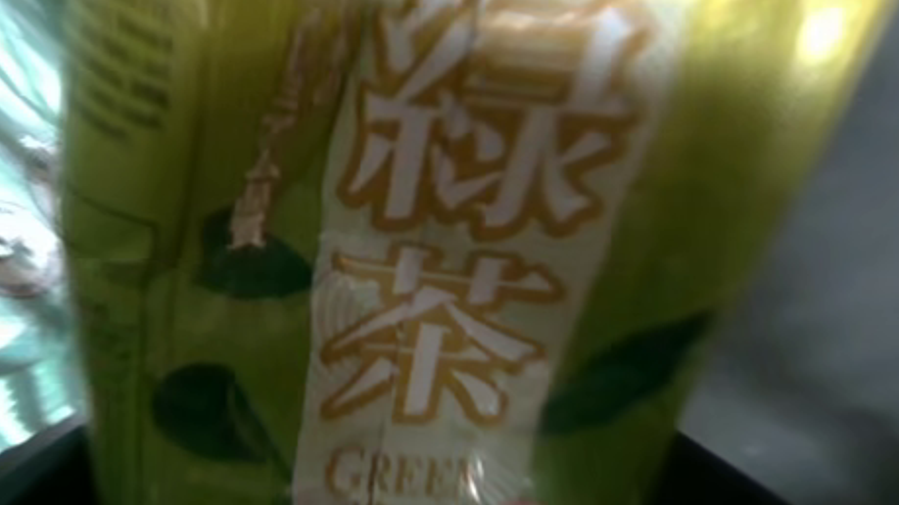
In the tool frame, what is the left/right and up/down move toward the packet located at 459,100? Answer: 0.9 centimetres right and 5.9 centimetres up.
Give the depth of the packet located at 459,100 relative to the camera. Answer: 5.3 centimetres.
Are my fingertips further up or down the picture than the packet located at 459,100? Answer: Down.
